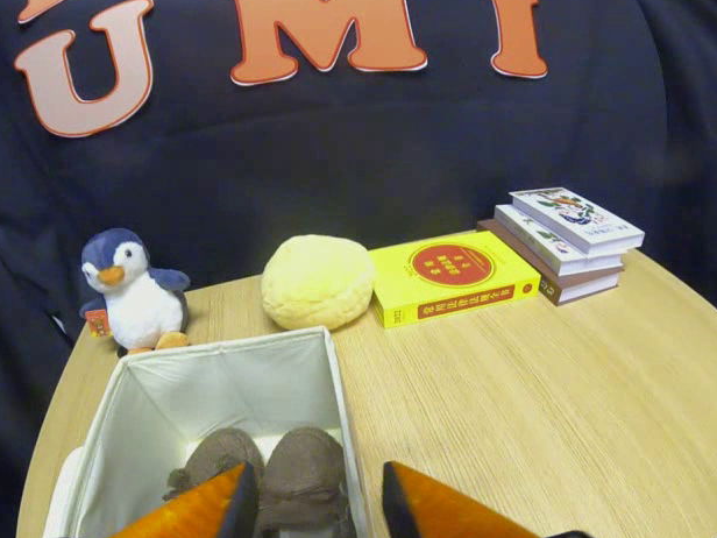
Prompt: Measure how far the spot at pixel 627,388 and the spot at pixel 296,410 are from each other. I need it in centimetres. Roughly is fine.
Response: 40

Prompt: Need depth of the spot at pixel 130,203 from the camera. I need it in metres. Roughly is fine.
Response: 0.65

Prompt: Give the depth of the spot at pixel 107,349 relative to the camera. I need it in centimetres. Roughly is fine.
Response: 53

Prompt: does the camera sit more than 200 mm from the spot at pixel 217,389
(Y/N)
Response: Y

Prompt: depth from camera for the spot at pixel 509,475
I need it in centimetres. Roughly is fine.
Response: 29

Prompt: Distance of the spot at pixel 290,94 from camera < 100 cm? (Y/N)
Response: Y

